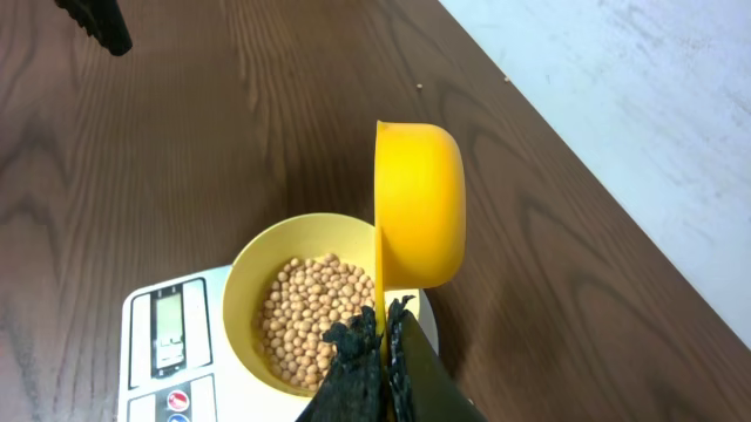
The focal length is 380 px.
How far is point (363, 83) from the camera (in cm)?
49.3
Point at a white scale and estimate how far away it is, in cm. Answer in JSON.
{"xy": [185, 381], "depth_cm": 25.2}
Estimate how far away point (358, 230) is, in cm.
26.7
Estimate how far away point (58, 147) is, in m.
0.38
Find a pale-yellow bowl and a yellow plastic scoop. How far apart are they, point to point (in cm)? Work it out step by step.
Pale-yellow bowl: pixel (311, 235), depth ≈ 27.4 cm
Yellow plastic scoop: pixel (420, 215), depth ≈ 10.3 cm
Offset in the image plane ≈ 5.9 cm
Depth offset = 27.4 − 10.3 = 17.1 cm
Total distance = √(offset in the image plane² + depth offset²) = √(5.9² + 17.1²) = 18.1 cm
